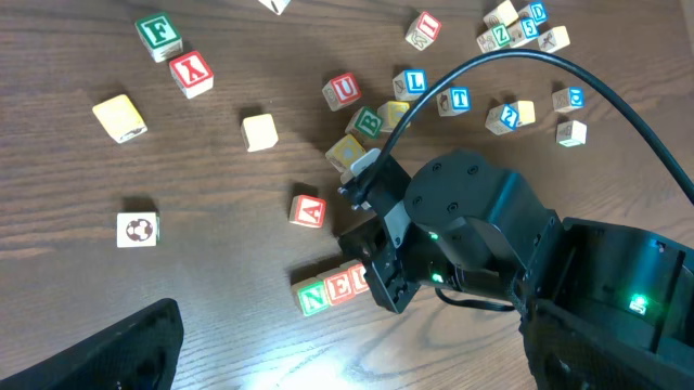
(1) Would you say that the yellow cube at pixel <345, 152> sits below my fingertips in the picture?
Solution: no
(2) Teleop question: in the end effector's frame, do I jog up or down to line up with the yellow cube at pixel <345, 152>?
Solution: down
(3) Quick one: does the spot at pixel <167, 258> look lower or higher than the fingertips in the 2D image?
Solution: higher
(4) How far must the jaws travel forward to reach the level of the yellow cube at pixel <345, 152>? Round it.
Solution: 31 cm
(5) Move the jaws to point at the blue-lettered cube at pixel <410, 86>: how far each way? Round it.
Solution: right 7 cm, then up 0 cm
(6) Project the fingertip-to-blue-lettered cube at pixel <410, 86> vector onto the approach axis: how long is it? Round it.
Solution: 38 cm
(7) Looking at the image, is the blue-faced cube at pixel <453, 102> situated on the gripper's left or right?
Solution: right
